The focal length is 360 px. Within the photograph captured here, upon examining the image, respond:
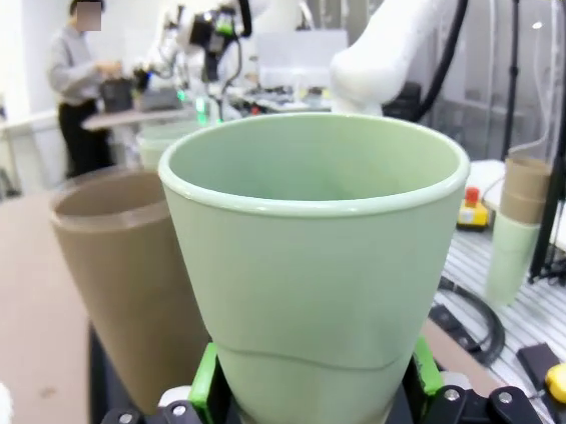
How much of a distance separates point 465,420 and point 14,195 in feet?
13.044

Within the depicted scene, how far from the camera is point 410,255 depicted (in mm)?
68

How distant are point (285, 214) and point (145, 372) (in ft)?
0.613

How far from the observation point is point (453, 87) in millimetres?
3126

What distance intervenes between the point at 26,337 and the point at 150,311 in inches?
9.09

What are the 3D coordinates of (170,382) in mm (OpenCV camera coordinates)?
(-72, 107, 207)

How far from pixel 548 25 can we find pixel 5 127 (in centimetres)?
445.2

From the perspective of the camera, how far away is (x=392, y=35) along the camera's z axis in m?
0.586

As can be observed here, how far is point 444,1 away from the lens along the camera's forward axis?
23.46 inches

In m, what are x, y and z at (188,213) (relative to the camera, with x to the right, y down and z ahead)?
(-0.018, 0.000, 0.070)

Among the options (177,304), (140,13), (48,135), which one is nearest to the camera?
(177,304)

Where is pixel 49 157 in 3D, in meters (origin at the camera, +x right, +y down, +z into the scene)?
(-2.316, -0.566, 3.103)

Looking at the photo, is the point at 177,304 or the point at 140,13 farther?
the point at 140,13

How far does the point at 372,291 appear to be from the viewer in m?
0.069

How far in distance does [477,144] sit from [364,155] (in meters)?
3.405

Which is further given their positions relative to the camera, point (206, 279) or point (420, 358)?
point (420, 358)

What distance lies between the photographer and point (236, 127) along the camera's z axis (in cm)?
11.5

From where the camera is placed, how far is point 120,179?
222 mm

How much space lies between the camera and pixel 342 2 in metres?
4.092

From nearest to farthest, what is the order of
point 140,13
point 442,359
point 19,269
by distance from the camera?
point 442,359
point 19,269
point 140,13

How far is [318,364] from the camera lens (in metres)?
0.080

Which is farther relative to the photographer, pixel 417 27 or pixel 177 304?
pixel 417 27

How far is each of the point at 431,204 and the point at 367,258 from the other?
0.016 m
